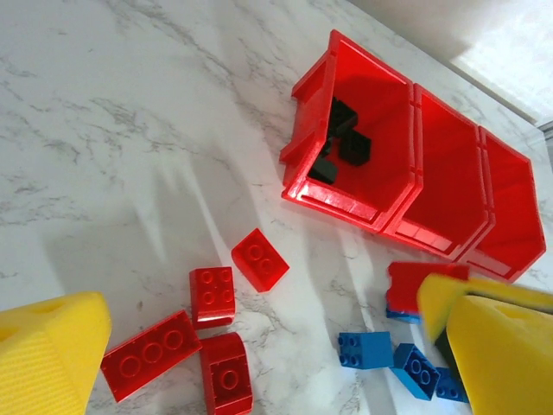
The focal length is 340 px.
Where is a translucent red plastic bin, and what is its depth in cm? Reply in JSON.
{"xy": [435, 189], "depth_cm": 45.8}
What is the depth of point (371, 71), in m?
0.380
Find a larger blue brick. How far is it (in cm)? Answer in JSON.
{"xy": [364, 350], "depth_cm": 30.9}
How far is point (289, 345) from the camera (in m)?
0.309
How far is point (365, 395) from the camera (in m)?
0.332
